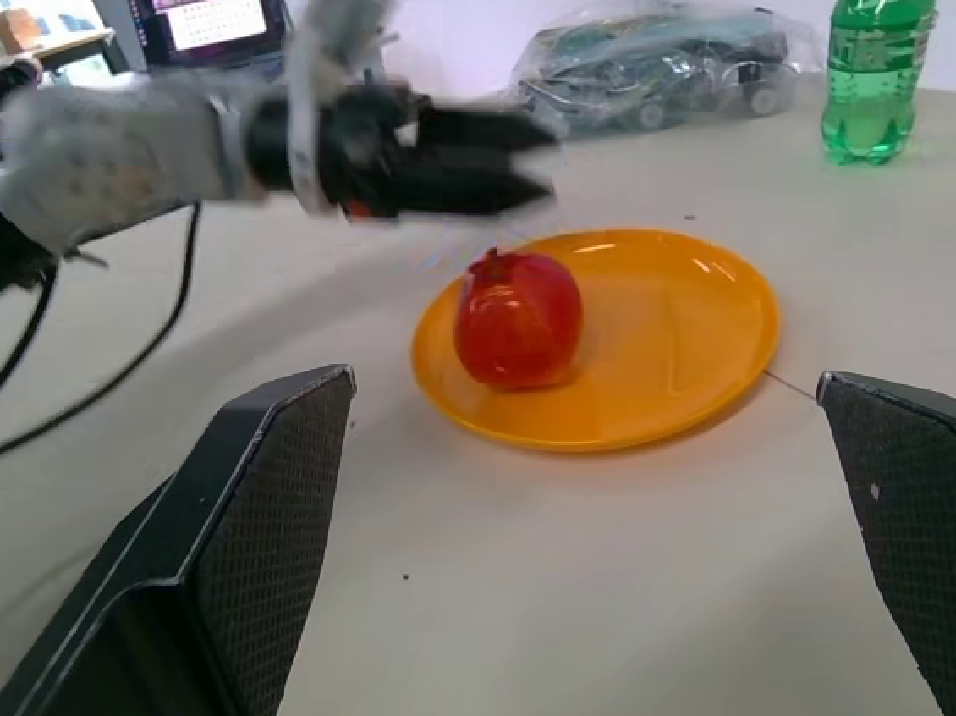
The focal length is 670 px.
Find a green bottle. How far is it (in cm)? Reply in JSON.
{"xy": [887, 9], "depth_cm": 45.6}
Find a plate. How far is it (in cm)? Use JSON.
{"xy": [679, 339], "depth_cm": 36.0}
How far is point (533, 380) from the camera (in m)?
0.34
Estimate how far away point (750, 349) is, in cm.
33.6
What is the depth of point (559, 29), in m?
0.75
